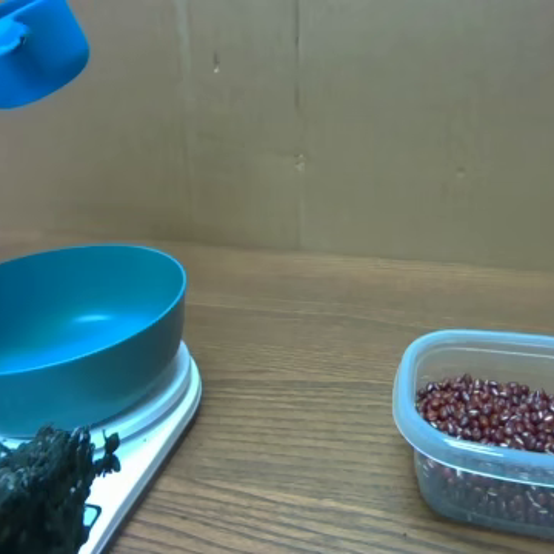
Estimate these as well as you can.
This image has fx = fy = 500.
> The blue bowl seen at <37, 345> — left of the gripper or not? Return a boolean.
true
> how far ahead along the gripper direction is the blue bowl seen at <37, 345>
[millimeters]
247
